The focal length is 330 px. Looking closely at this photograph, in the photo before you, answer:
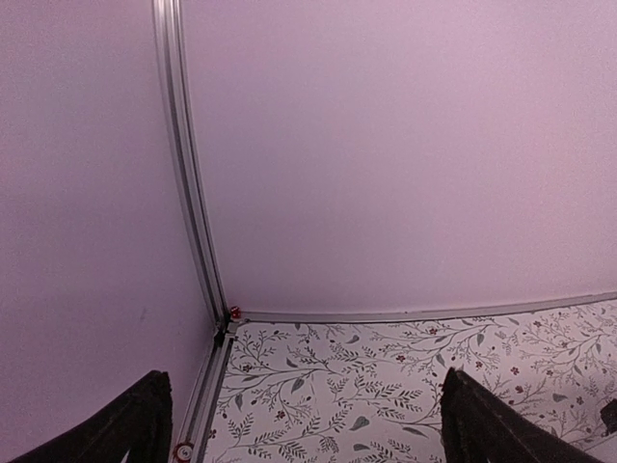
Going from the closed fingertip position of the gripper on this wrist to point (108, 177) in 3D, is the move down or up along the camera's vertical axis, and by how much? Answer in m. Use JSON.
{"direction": "up", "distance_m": 0.106}

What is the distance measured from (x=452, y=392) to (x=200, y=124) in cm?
47.9

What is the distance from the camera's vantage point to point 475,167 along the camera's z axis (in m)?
0.47

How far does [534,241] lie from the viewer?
1.738ft

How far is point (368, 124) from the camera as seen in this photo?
0.46m

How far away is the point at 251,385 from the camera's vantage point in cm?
48.1

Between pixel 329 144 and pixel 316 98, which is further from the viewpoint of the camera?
pixel 329 144

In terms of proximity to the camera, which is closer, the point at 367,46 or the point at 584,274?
the point at 367,46

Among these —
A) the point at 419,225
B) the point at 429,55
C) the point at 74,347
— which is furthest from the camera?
the point at 419,225

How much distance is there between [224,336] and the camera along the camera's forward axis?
1.972 feet

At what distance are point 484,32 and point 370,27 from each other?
17.2cm

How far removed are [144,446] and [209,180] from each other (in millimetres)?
470

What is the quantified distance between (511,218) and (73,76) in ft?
2.17

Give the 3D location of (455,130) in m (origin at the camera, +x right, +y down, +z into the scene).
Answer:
(0.227, -0.146, 0.449)

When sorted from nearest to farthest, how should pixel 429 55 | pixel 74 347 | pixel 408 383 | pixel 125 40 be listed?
1. pixel 74 347
2. pixel 125 40
3. pixel 429 55
4. pixel 408 383

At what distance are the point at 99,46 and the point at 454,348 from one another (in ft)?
2.23

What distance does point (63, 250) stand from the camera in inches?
9.59

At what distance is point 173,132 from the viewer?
0.45 metres

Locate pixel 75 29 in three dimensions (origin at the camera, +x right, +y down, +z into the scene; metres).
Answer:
(-0.221, -0.190, 0.222)

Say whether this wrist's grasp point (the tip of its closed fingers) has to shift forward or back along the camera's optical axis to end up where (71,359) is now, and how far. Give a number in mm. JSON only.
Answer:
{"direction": "forward", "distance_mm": 146}

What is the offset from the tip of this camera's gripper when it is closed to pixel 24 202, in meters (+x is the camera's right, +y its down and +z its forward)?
(-0.225, -0.072, 0.102)

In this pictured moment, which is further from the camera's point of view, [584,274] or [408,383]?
[584,274]

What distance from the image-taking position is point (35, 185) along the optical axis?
20.6 cm

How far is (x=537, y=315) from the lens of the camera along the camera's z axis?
1.827 ft

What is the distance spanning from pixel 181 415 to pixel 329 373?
0.839 feet

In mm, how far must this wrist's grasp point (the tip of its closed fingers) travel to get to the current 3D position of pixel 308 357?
466

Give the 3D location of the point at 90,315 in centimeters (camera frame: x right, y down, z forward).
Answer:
(-22.0, 9.0, 27.8)
